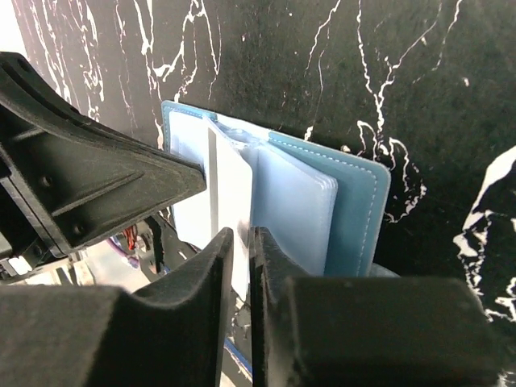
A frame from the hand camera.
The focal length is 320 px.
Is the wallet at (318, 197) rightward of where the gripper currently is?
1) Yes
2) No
1
